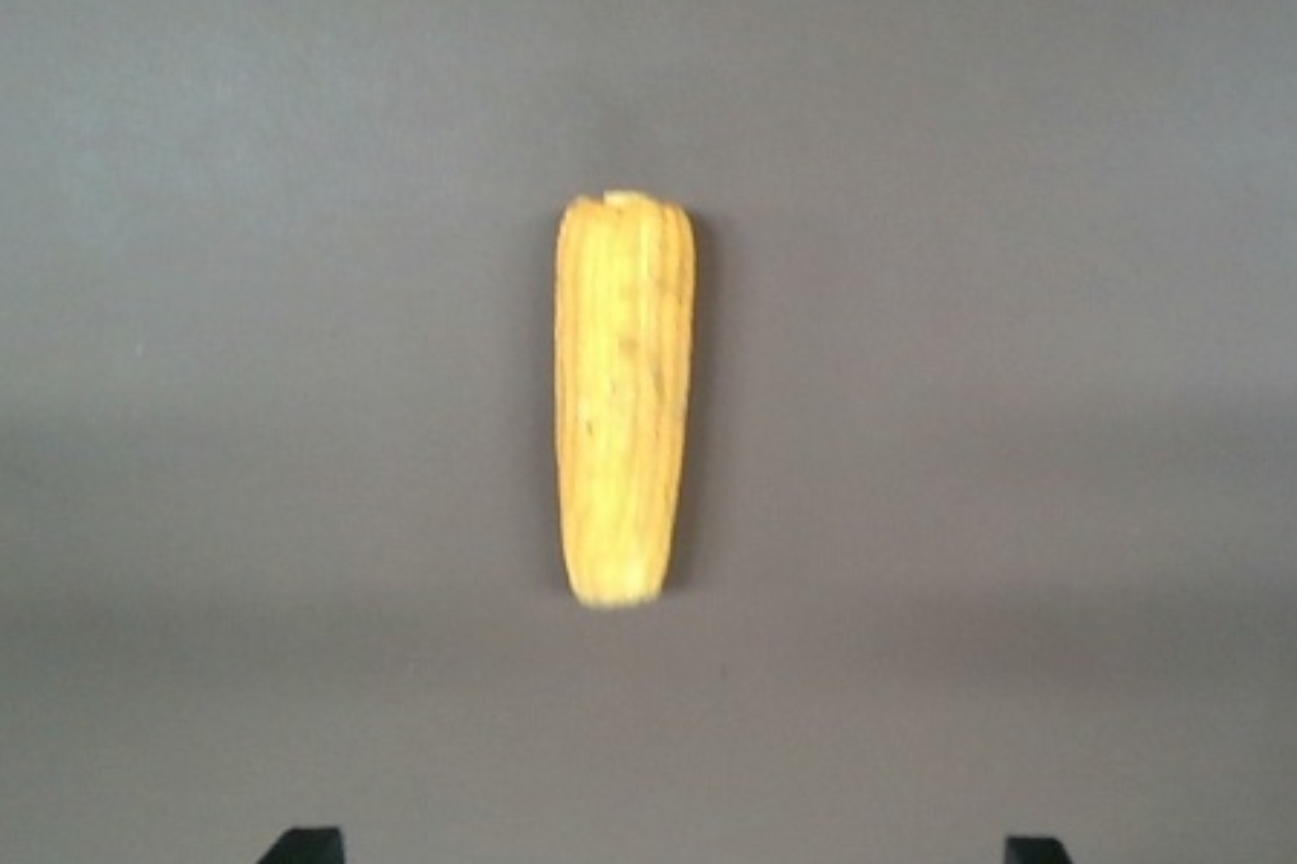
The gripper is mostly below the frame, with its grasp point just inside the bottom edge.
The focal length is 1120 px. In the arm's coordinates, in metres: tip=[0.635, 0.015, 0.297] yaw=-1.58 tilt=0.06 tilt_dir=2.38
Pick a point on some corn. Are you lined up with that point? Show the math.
Corn: at (625, 247)
Where the gripper would land: (752, 486)
Offset right in the image ≈ -0.043 m
Offset up in the image ≈ 0.097 m
Image right, in the arm's axes = (cos(yaw), sin(yaw)) = (cos(-1.58), sin(-1.58)) = (-0.009, -1.000)
Image up, in the arm's axes = (-sin(yaw), cos(yaw)) = (1.000, -0.009)
Move = offset right × image right + offset up × image up = -0.043 × (-0.009, -1.000) + 0.097 × (1.000, -0.009) = (0.097, 0.042) m
Goal = tip + move = (0.635, 0.015) + (0.097, 0.042) = (0.732, 0.057) m
Length of the move = √(0.097² + 0.042²) = 0.106 m
Lined up (within 0.02 m)? 0.106 ≥ 0.02, so no
